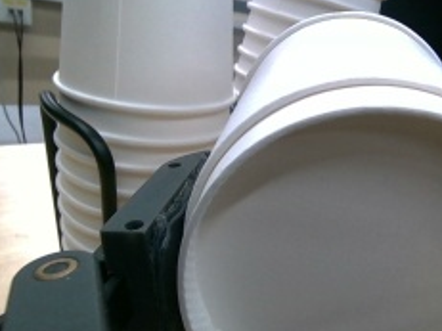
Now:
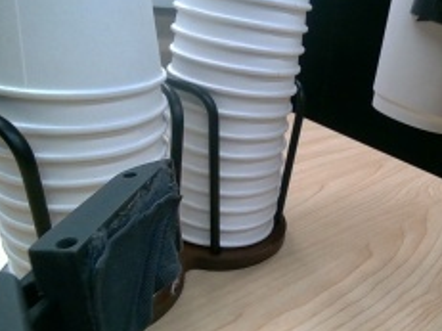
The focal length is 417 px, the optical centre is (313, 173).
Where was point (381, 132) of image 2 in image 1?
hidden
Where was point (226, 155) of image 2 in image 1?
hidden
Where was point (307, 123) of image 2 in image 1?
hidden
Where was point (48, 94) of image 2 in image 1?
[135, 107]
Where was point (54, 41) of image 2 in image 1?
[147, 58]
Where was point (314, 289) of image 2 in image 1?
hidden
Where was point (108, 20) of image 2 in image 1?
[196, 41]
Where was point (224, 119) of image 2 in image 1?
hidden
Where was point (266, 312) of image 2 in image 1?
out of view
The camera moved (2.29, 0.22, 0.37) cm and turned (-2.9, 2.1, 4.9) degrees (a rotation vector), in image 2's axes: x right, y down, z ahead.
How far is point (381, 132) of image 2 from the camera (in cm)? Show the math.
Match in image 1: hidden, so can't triangulate
Depth by eye ~ 140.6 cm
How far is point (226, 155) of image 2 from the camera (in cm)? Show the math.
Match in image 1: hidden, so can't triangulate
Depth by eye ~ 26.8 cm
